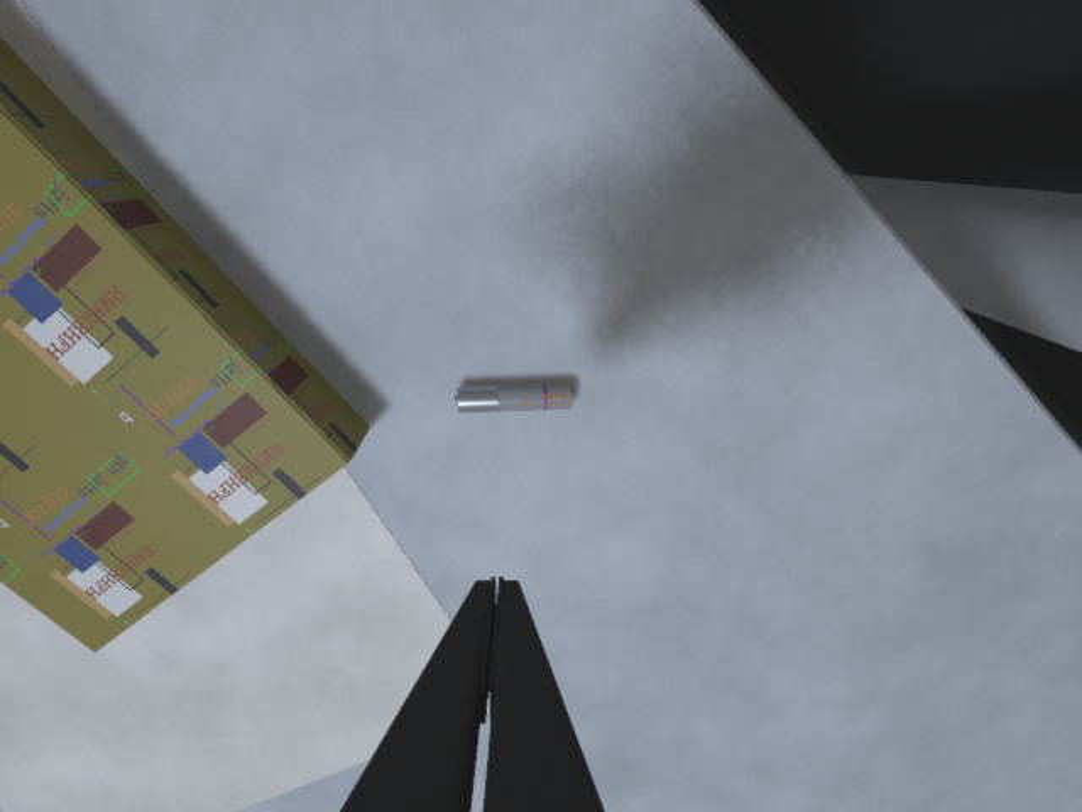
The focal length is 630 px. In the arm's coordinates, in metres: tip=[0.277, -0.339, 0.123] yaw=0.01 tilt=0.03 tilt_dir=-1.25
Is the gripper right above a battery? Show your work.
Battery: pixel (514, 398)
Where the gripper would land: (511, 422)
Gap right in the image ≈ 0.001 m
Gap up in the image ≈ 0.014 m
Image right, in the arm's axes = (cos(yaw), sin(yaw)) = (cos(0.01), sin(0.01)) = (1.000, 0.010)
Image up, in the arm's axes = (-sin(yaw), cos(yaw)) = (-0.010, 1.000)
Move = gap right × image right + gap up × image up = 0.001 × (1.000, 0.010) + 0.014 × (-0.010, 1.000) = (0.001, 0.014) m
Goal = tip + move = (0.277, -0.339) + (0.001, 0.014) = (0.278, -0.325) m
Length of the move = √(0.001² + 0.014²) = 0.014 m
Lined up (within 0.02 m)? 0.014 < 0.02, so yes
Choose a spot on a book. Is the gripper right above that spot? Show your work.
Book: pixel (131, 386)
Where the gripper would land: (511, 422)
Gap right in the image ≈ -0.128 m
Gap up in the image ≈ 0.027 m
Image right, in the arm's axes = (cos(yaw), sin(yaw)) = (cos(0.01), sin(0.01)) = (1.000, 0.010)
Image up, in the arm's axes = (-sin(yaw), cos(yaw)) = (-0.010, 1.000)
Move = gap right × image right + gap up × image up = -0.128 × (1.000, 0.010) + 0.027 × (-0.010, 1.000) = (-0.128, 0.026) m
Goal = tip + move = (0.277, -0.339) + (-0.128, 0.026) = (0.149, -0.313) m
Length of the move = √((-0.128)² + 0.026²) = 0.131 m
Lined up (within 0.02 m)? 0.131 ≥ 0.02, so no
